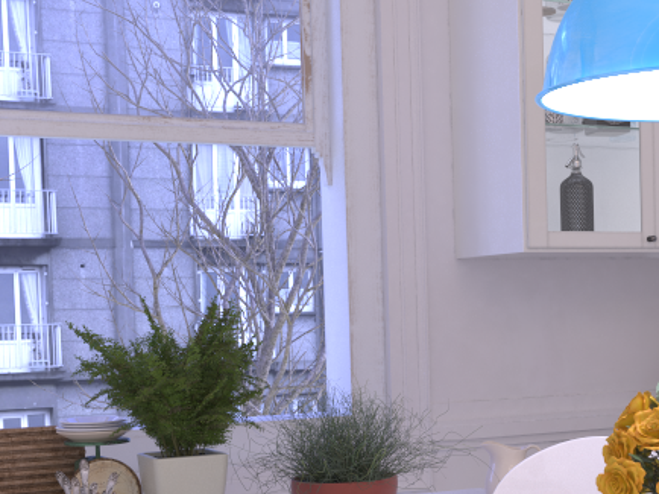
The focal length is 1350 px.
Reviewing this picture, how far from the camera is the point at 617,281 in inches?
158

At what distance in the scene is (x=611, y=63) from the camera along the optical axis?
6.15ft

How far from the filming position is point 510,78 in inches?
139

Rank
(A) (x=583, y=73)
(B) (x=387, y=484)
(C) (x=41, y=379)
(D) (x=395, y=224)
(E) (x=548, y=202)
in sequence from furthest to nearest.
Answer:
(C) (x=41, y=379)
(D) (x=395, y=224)
(E) (x=548, y=202)
(B) (x=387, y=484)
(A) (x=583, y=73)

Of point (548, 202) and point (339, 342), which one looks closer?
point (548, 202)

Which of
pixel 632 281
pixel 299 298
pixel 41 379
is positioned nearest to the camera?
pixel 632 281

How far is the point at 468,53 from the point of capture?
3744 millimetres

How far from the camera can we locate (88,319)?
6797 mm

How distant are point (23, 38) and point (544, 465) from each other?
1.82 m

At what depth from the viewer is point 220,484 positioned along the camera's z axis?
292 centimetres

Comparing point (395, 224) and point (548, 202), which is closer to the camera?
point (548, 202)

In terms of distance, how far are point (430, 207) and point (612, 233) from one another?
534mm

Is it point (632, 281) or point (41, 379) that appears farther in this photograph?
point (41, 379)

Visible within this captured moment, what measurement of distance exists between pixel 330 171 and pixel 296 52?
0.34m

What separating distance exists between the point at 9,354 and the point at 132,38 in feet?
10.9

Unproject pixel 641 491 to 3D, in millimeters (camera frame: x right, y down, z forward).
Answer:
(428, 336, 1805)

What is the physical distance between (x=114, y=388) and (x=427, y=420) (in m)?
1.12

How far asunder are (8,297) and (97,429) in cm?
386

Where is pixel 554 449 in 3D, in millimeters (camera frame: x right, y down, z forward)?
(427, 383, 2519)

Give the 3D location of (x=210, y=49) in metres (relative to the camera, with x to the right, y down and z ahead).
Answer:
(-0.31, -0.53, 3.75)

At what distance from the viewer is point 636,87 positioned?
230 cm

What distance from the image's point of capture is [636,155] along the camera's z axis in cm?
360

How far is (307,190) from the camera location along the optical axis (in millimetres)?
4858
